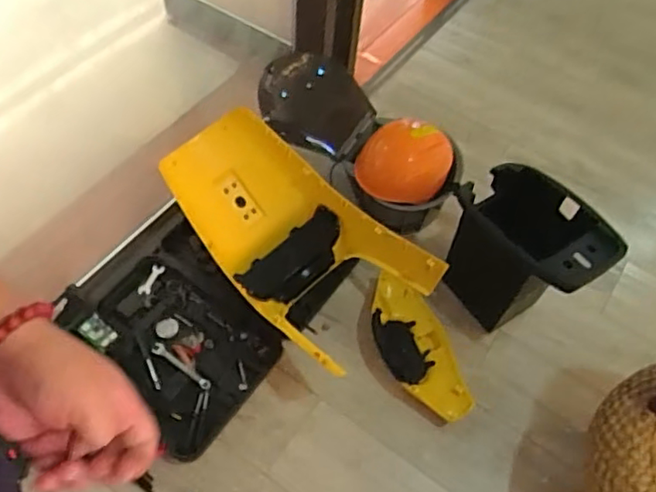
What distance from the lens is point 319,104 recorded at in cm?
153.9

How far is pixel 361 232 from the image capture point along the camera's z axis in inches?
54.44

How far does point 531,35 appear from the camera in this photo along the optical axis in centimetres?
199.8

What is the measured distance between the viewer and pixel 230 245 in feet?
4.84

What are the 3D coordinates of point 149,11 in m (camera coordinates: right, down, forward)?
(-0.664, -0.875, 2.260)

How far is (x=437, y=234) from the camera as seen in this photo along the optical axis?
161.1cm

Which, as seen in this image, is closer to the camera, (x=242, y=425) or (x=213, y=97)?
(x=242, y=425)

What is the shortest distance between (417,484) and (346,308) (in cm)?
42.3

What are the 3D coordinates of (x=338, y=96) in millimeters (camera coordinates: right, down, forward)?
(27, -388, 1573)

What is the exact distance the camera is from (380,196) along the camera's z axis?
1.51 meters

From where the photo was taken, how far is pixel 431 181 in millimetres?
1463

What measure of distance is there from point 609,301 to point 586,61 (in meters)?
0.82

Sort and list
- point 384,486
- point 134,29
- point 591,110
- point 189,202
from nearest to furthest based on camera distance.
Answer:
point 384,486 < point 189,202 < point 591,110 < point 134,29

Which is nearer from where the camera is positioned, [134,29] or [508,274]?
[508,274]

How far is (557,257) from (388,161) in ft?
1.58

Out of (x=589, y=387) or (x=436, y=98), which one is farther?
(x=436, y=98)

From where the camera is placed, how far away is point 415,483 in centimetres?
125.1

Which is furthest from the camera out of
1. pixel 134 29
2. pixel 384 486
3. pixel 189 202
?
pixel 134 29

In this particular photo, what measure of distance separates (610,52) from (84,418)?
1.98 meters

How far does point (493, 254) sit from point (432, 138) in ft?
1.19

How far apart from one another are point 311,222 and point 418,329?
355 millimetres

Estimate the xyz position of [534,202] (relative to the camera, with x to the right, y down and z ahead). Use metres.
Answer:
(0.444, -0.094, 1.306)

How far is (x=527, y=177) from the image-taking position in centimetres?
132.3
